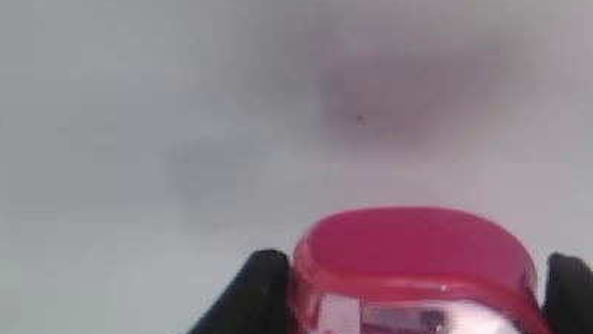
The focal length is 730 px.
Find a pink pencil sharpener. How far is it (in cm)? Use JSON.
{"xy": [420, 327], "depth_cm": 9.8}
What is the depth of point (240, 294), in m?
0.103
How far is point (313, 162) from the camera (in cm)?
13.5
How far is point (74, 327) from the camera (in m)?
0.153
